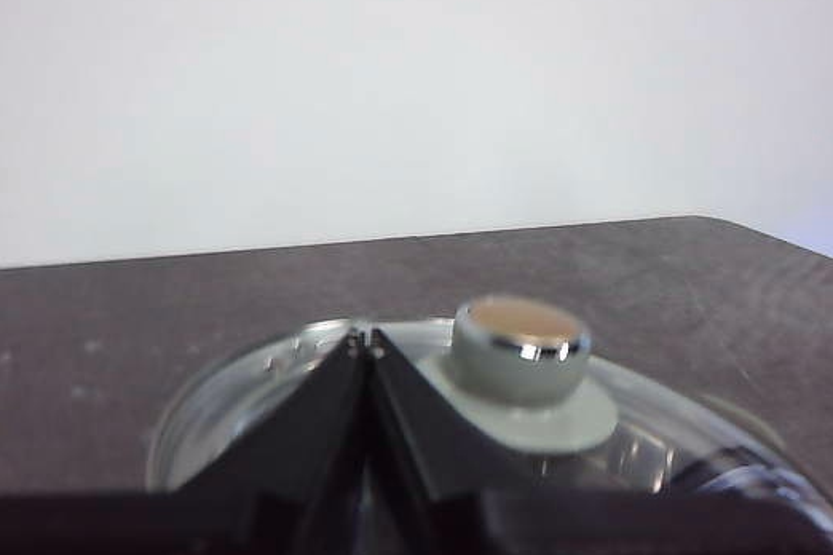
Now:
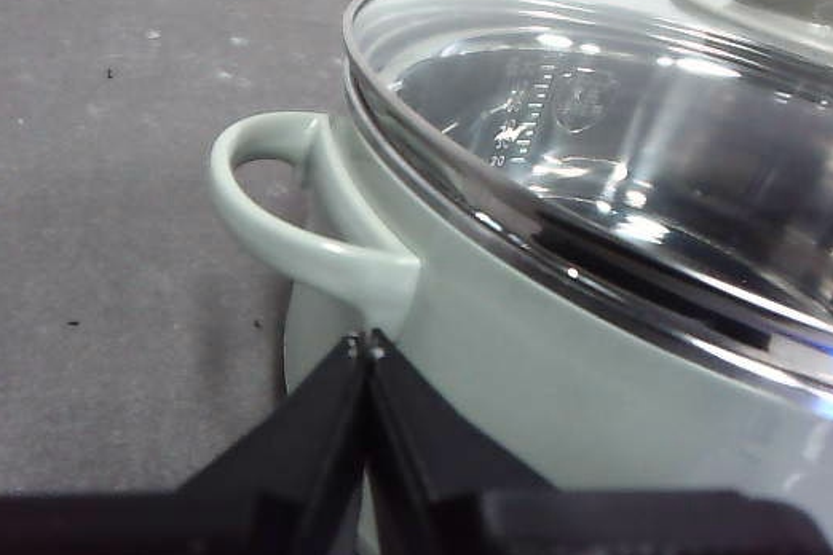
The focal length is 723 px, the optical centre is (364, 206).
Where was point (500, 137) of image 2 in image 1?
hidden
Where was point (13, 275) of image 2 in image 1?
out of view
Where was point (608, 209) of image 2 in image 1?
hidden
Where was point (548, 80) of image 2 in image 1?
hidden
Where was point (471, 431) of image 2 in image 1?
on the gripper
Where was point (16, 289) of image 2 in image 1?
out of view
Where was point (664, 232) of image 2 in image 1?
hidden
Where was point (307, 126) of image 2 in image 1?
hidden
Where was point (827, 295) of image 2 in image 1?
out of view
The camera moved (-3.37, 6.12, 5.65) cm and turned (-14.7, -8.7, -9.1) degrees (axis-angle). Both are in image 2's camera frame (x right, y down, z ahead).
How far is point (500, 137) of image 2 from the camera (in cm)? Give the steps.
Match in image 1: hidden, so can't triangulate
Depth ≈ 29.9 cm
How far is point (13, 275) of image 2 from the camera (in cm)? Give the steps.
Match in image 1: out of view, so can't triangulate
Depth ≈ 31.2 cm
